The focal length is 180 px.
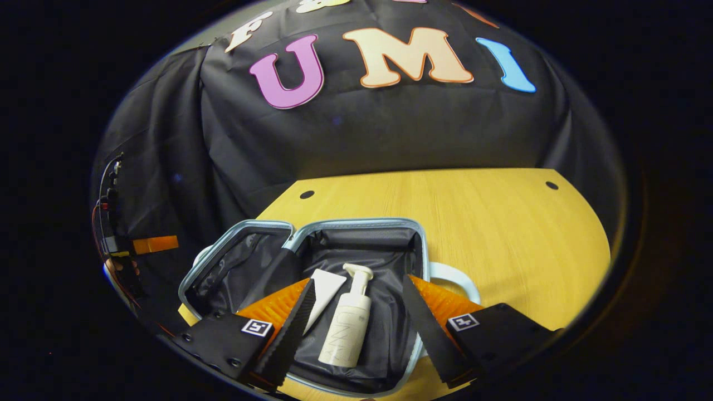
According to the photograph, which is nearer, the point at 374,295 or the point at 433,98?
the point at 374,295

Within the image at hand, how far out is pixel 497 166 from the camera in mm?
521

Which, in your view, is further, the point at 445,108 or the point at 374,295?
the point at 445,108

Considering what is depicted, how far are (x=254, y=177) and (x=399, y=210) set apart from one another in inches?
28.11

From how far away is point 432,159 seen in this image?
1.911ft

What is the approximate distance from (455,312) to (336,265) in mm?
268

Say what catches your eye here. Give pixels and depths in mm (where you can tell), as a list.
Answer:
- tube (323, 289): 271 mm
- counter (490, 222): 336 mm
- open suitcase (312, 228): 354 mm
- pump bottle (348, 328)

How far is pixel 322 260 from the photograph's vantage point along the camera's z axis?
13.21 inches

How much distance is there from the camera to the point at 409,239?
287 mm

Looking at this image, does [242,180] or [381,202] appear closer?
[381,202]

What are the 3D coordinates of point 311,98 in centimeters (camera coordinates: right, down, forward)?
(-15.6, -41.1, 49.5)

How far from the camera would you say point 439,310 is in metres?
0.081

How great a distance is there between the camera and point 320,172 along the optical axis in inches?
27.79

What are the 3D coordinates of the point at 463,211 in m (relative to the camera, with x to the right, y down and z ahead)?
(0.271, 0.017, 0.397)

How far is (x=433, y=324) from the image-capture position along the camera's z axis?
0.070m

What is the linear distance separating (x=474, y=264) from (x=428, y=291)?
228 millimetres

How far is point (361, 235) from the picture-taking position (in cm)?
32.7

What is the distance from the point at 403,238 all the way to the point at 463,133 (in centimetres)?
48.1
